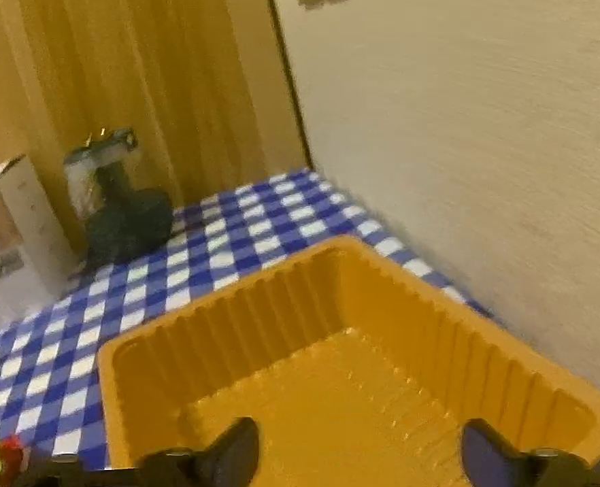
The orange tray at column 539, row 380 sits 21 cm from the camera.
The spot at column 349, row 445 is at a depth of 29 cm.
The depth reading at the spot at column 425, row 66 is 35 cm.
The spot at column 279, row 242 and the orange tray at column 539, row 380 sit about 39 cm from each other.
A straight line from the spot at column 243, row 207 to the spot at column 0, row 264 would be 34 cm long.
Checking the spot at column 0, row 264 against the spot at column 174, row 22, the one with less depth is the spot at column 0, row 264.
